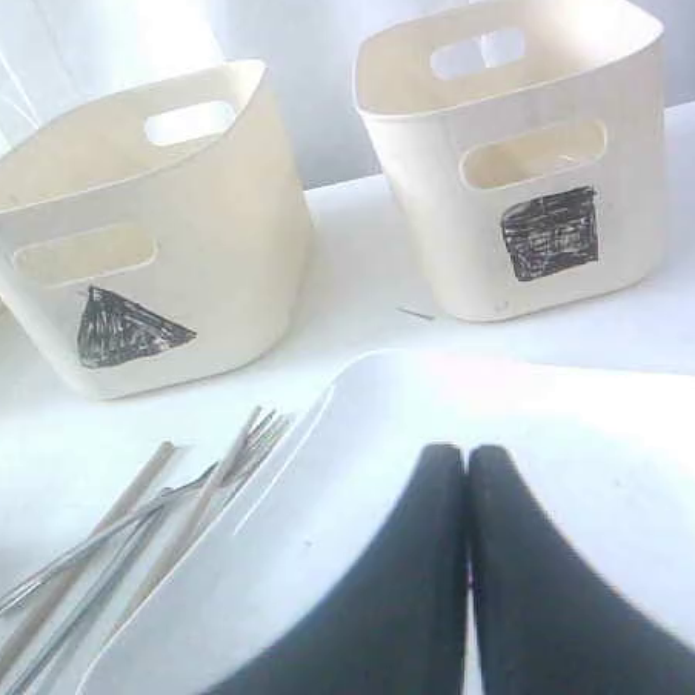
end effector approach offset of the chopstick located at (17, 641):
14.0 centimeters
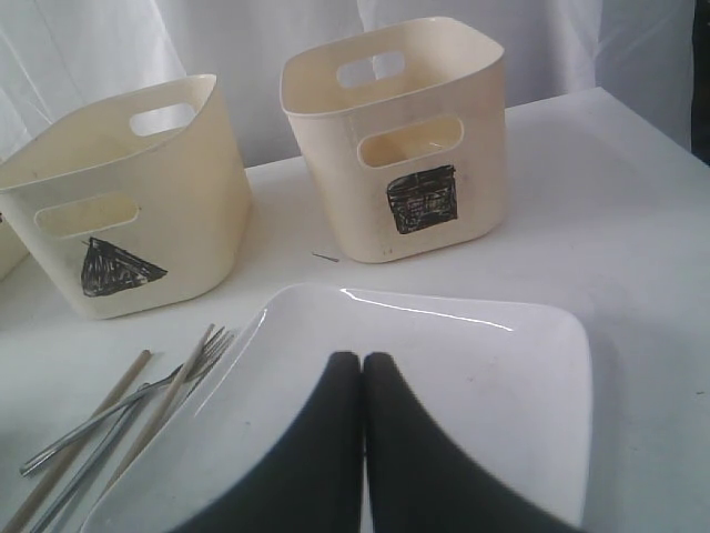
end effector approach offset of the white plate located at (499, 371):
15.5 centimeters
